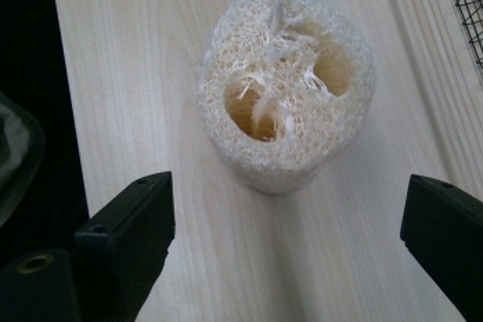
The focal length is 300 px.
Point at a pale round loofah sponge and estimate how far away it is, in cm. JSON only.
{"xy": [288, 78], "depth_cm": 9.9}
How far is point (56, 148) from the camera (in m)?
0.286
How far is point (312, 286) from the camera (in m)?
0.166
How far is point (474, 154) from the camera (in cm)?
17.5
